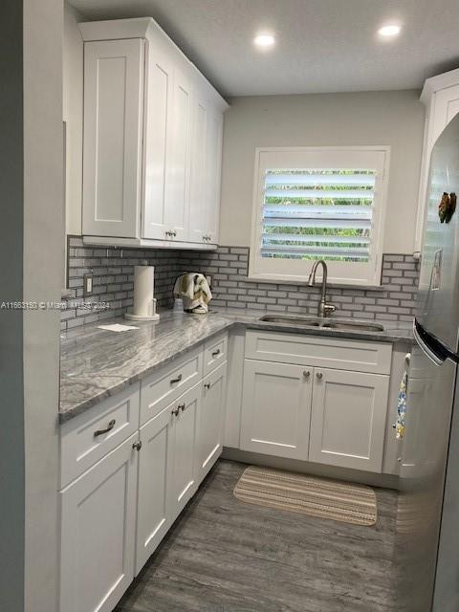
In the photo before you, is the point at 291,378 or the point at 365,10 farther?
the point at 291,378

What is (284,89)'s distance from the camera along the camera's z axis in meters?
3.26

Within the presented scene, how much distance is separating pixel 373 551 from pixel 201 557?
85cm

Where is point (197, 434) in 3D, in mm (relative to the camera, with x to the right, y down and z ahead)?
(-172, 691, 2521)

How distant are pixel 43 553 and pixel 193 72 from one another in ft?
8.31

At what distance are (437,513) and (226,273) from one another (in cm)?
278

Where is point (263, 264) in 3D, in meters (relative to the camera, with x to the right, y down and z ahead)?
(0.25, -0.31, 3.52)

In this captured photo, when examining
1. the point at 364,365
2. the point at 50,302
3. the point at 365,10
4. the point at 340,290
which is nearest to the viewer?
the point at 50,302

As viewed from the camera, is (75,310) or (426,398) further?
(75,310)

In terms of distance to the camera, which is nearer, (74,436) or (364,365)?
(74,436)

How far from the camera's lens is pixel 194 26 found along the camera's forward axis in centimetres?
238

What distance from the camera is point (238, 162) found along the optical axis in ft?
11.6

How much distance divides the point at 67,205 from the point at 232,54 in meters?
1.33

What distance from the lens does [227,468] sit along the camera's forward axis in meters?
3.12

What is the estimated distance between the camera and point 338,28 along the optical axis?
2348 millimetres

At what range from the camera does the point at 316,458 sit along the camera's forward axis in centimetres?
302

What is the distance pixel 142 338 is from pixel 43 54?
140 cm

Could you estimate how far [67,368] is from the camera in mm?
1701

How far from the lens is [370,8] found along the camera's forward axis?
2133 millimetres

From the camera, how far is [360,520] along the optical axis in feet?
8.45

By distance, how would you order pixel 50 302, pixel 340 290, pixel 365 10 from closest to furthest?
pixel 50 302 < pixel 365 10 < pixel 340 290

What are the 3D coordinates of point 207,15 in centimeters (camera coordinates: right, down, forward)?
(-10, -140, 227)

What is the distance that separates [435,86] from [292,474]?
8.44 feet
